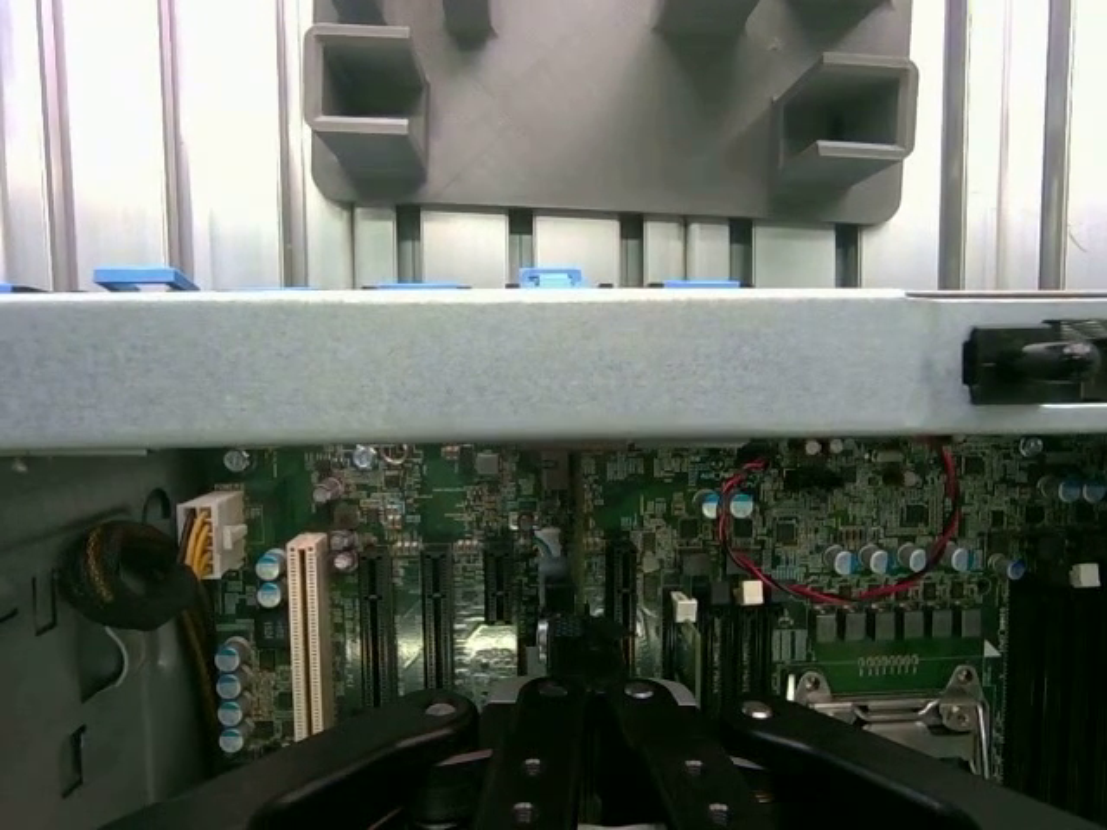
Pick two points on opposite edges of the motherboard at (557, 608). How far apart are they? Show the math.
Real span ≈ 27.3 cm
Edges: (215, 608), (1007, 608)
Span in pixels = 1007 − 215 = 792 px
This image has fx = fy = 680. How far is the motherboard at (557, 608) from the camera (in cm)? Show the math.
Depth = focal length × real span / span in pixels = 680 × 27.3 / 792 = 23.4 cm
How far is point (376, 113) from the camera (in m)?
0.226
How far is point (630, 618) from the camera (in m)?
0.230
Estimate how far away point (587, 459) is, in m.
0.229
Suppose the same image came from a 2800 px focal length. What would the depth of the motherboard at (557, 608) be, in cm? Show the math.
Depth = focal length × real span / span in pixels = 2800 × 27.3 / 792 = 96.5 cm
